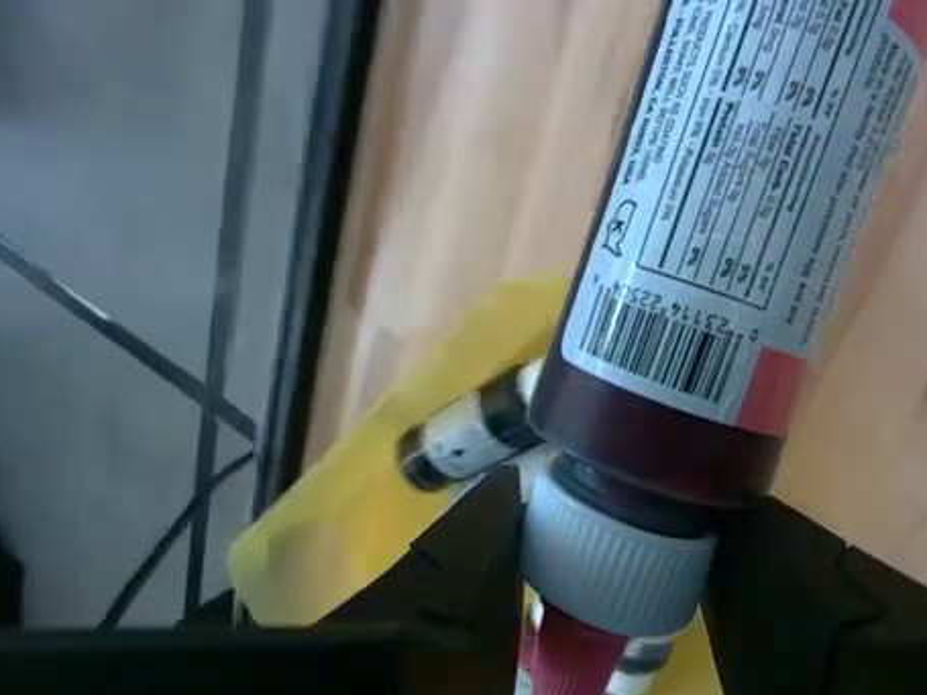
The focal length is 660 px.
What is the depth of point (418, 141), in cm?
31.3
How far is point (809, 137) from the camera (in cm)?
7.4
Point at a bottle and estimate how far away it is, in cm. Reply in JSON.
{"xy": [779, 80], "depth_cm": 7.3}
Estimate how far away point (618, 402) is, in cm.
8.0
